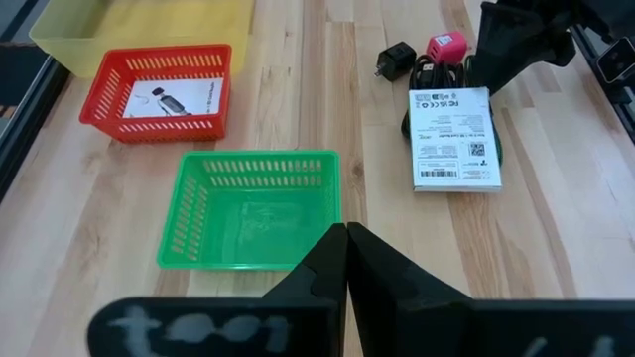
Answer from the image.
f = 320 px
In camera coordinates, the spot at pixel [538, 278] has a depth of 305 mm.
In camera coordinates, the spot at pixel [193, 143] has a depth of 383 mm.
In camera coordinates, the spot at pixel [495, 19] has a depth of 318 mm.
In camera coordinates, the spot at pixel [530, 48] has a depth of 324 mm.
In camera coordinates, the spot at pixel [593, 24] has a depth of 308 mm.
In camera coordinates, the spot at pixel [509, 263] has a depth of 312 mm.
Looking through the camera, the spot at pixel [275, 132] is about 392 mm away.
